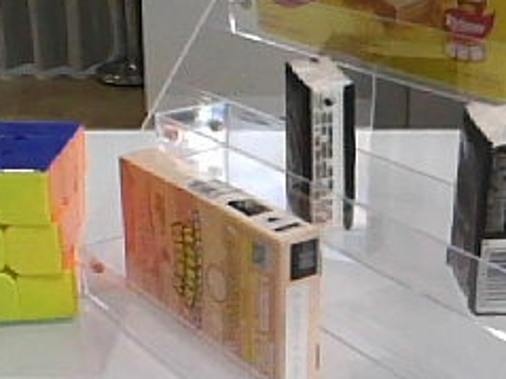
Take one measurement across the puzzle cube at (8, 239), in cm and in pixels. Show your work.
Actual size ≈ 11.7 cm
Endpoints: (8, 121), (8, 320)
Size in the image = 320 - 121 = 199 px
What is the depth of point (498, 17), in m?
0.455
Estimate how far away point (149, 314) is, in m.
0.584
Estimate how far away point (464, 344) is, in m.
0.562
